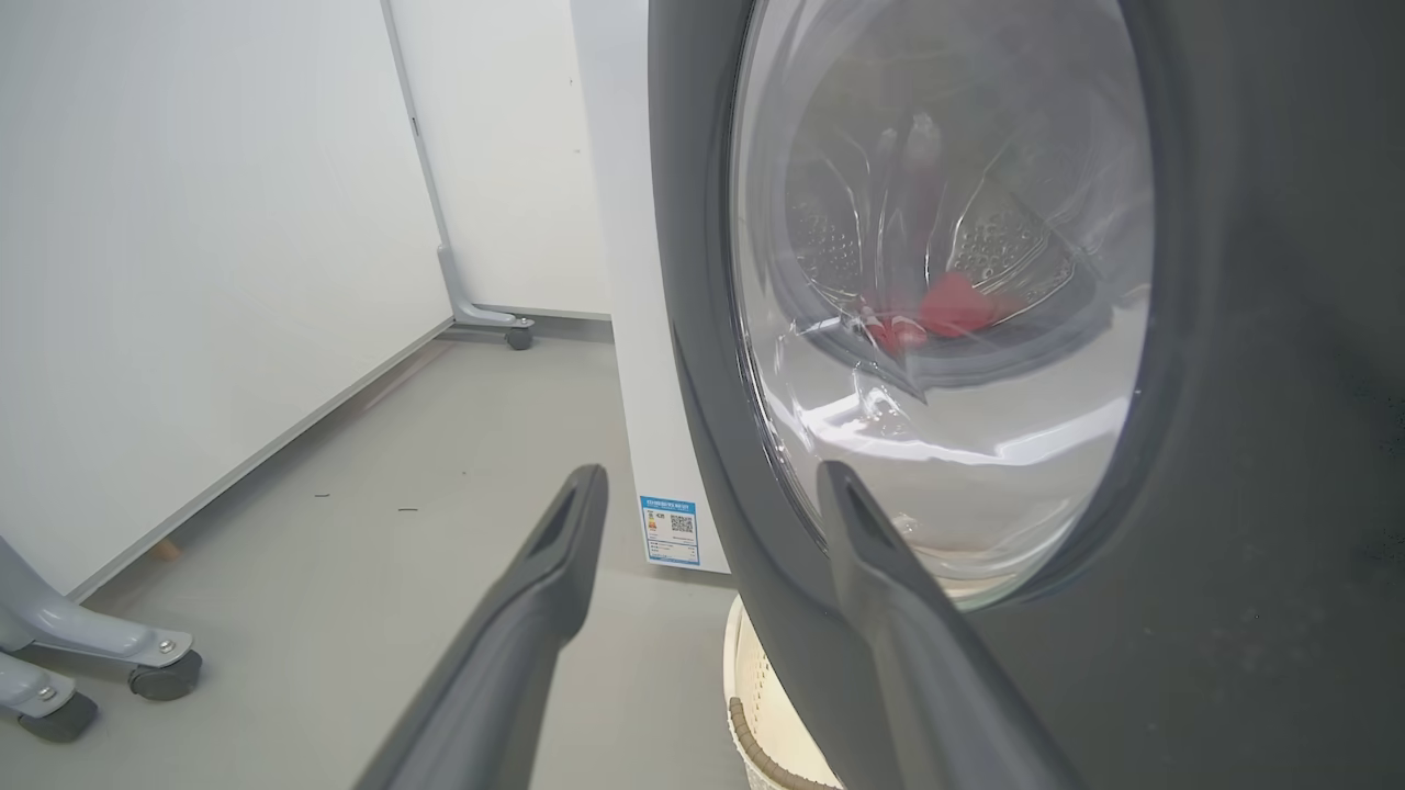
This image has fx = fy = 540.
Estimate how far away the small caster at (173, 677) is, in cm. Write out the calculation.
Physical size: about 7.1 cm
Endpoints: (131, 690), (200, 669)
Size in the image = sqrt((200 - 131)^2 + (690 - 669)^2) = 72 px
Depth = focal length * physical size / size in the image = 540 * 7.1 / 72 = 53.2 cm
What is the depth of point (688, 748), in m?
0.482
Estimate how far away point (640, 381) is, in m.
0.500
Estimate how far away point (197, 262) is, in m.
0.716
